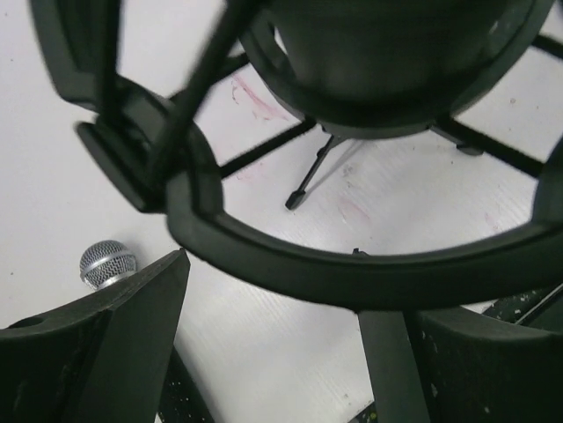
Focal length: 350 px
Q1. I'd like to know the distance between the point at (102, 213) and the point at (47, 93). (in meters)
A1. Roughly 0.177 metres.

Q2. does the point at (471, 211) sit closer to the lens than the point at (22, 178) does
Answer yes or no.
A2. Yes.

Q3. depth check: the point at (63, 394) beyond the point at (548, 315)? Answer yes or no.
A3. No.

Q4. What is the depth value of the point at (47, 93) (meters)?
A4. Roughly 0.420 metres.

Q5. quick check: the point at (522, 70) or the point at (102, 213) closer to cam?
A5. The point at (522, 70).

Q6. Say how far the point at (63, 394) is from the point at (22, 178). (in meters)
A6. Roughly 0.445 metres.

